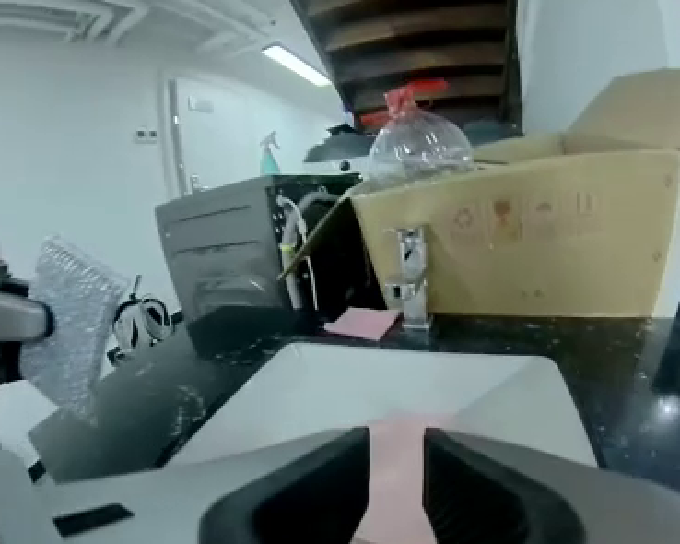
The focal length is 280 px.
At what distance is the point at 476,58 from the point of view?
150.1 cm

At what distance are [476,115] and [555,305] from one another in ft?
7.338

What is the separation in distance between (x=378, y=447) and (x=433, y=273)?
0.303 m

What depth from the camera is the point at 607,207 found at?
0.938 feet

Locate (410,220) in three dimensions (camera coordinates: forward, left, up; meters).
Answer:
(0.445, -0.113, 0.087)

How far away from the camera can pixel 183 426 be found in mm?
302

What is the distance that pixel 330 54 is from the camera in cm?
172.7

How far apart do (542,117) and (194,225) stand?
1.921m

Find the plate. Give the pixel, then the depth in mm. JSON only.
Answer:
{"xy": [402, 500], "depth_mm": 183}

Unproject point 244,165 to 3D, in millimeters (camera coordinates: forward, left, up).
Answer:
(2888, 1027, 1118)

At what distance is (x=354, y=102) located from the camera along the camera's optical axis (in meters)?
2.151

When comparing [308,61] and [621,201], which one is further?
[308,61]

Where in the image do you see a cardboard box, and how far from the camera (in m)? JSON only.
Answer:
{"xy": [548, 246], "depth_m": 0.352}

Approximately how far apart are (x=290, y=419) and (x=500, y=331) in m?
0.339

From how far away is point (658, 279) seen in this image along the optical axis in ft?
0.912

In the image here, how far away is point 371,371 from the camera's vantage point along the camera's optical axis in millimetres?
375

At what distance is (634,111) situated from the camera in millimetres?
355

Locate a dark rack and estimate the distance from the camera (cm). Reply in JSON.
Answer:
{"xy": [223, 262], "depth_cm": 82.8}

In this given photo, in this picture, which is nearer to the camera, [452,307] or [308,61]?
[452,307]

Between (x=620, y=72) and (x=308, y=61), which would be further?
(x=308, y=61)
